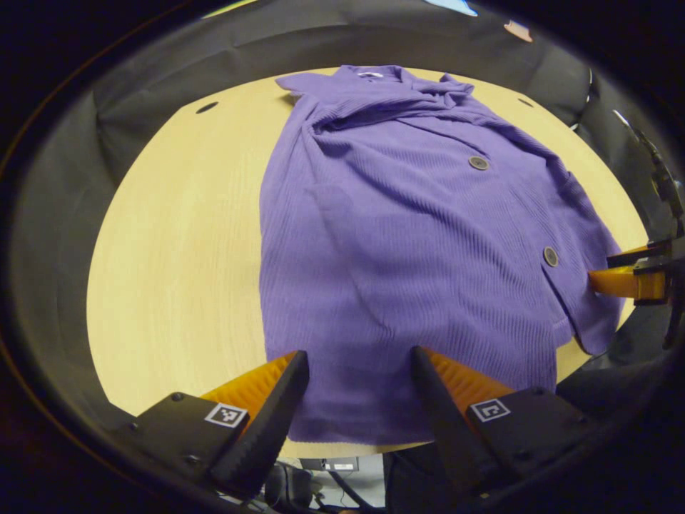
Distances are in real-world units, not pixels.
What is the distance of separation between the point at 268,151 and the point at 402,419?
344mm

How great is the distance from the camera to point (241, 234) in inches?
8.05

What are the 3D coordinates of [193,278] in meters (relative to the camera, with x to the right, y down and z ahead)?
(-0.148, 0.022, 0.192)

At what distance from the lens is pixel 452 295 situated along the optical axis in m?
0.158

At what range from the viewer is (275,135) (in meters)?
0.268

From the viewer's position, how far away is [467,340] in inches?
5.46

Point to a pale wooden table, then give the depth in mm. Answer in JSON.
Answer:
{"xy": [183, 235], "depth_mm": 214}

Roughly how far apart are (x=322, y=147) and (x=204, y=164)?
0.180 m

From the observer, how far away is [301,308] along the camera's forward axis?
16.9 centimetres

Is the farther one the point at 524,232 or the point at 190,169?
the point at 190,169

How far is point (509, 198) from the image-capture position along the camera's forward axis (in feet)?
0.618

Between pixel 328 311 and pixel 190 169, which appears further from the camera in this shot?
pixel 190 169

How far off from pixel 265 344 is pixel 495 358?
180mm

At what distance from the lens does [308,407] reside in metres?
0.134

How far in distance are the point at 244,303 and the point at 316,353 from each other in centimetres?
7.7

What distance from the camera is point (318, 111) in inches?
9.85

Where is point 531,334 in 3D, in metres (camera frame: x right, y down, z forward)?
(0.154, 0.071, 0.128)
